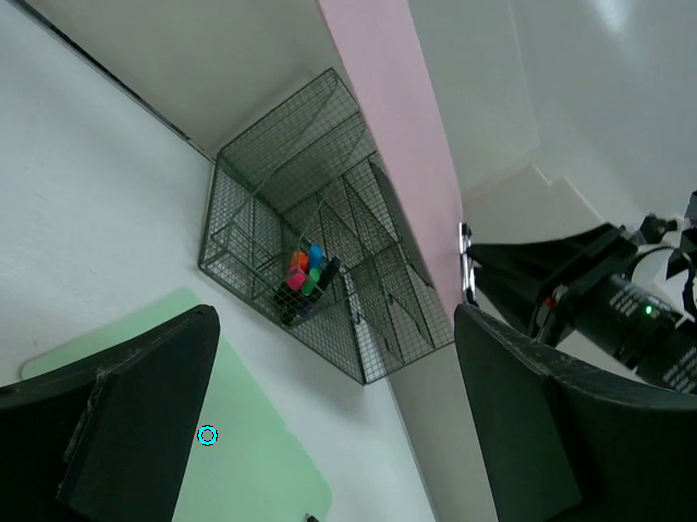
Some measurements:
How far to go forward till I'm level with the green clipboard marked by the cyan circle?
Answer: Approximately 4.6 cm
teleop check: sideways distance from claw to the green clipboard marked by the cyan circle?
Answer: Left: 12.9 cm
